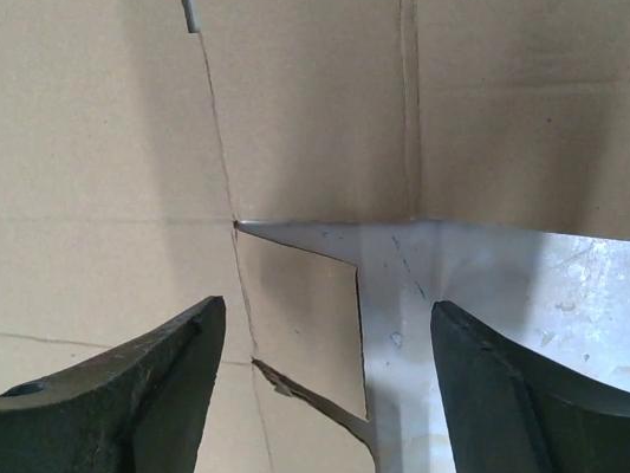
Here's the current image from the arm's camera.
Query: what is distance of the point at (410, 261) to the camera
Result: 14.9 cm
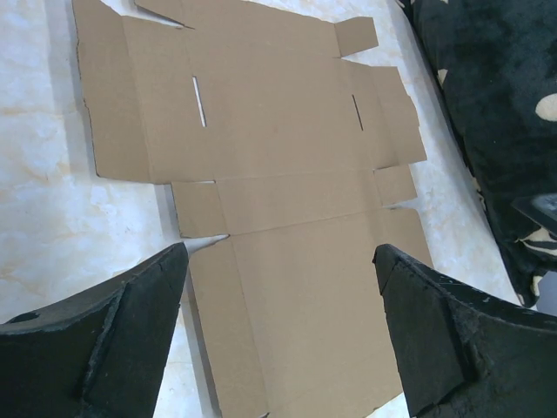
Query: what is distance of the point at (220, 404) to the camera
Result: 30.6 cm
